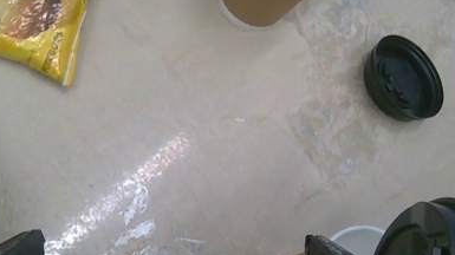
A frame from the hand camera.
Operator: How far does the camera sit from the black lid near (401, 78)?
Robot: ~46.6 cm.
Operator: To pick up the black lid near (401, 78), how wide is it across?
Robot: ~8.9 cm.
